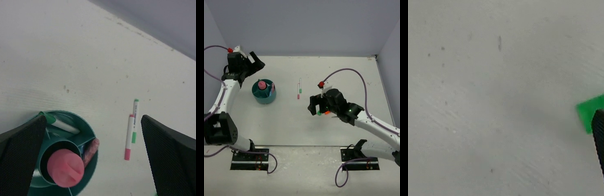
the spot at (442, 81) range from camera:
32.2 cm
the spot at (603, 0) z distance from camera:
28.8 cm
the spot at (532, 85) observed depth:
30.2 cm
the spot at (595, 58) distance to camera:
29.0 cm
